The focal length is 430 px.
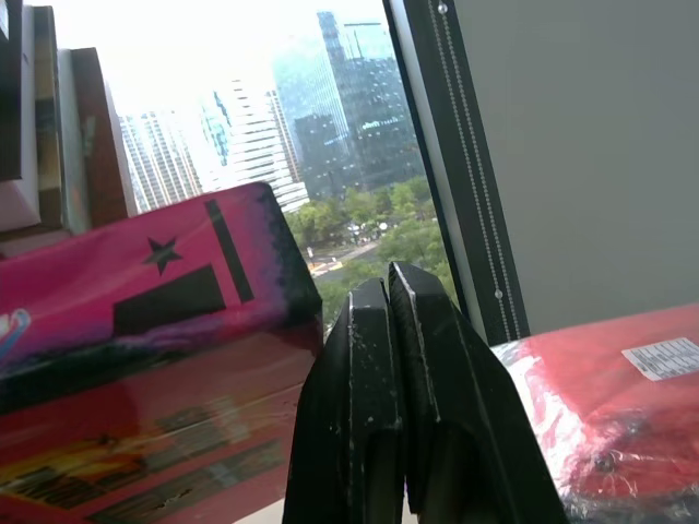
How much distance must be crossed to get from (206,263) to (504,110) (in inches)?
22.10

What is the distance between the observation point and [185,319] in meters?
0.07

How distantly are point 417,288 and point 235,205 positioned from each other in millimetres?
38

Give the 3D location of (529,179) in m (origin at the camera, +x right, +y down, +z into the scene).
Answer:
(0.233, -0.113, 0.562)

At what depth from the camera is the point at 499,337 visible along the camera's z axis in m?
0.61

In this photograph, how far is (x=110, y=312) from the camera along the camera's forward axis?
0.226ft

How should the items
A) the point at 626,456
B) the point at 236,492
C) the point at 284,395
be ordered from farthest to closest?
the point at 626,456 → the point at 236,492 → the point at 284,395

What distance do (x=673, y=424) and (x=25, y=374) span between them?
0.848 feet

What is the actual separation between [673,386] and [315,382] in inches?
9.89

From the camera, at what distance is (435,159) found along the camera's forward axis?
61.3 cm

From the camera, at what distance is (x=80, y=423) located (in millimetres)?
70

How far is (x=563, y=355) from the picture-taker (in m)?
0.31

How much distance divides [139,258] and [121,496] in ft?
0.21

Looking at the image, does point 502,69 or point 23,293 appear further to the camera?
point 502,69

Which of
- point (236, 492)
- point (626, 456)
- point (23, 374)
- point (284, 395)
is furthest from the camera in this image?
point (626, 456)

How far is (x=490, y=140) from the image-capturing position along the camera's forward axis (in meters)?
0.56

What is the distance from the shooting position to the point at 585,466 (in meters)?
0.21

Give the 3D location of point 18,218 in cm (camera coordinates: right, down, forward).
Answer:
(-13.8, -2.0, 17.7)

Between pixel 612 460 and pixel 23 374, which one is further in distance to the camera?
pixel 612 460

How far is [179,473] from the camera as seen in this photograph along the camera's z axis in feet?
0.34

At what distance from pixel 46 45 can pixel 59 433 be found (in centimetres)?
28.1

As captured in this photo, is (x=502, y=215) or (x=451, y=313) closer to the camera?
(x=451, y=313)

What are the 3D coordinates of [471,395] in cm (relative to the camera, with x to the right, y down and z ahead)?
(1.7, 1.8, 6.1)
